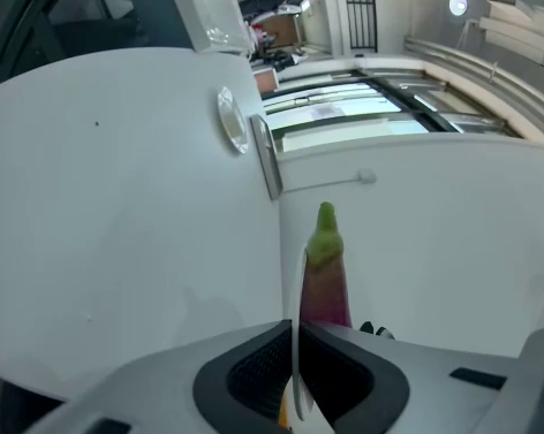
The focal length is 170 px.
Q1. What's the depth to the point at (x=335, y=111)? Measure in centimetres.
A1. 227.3

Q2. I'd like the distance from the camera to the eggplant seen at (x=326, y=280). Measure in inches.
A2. 4.0

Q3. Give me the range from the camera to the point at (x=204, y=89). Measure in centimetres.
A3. 27.7

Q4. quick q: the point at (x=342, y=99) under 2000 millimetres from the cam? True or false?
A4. False

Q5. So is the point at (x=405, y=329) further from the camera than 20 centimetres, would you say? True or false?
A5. True

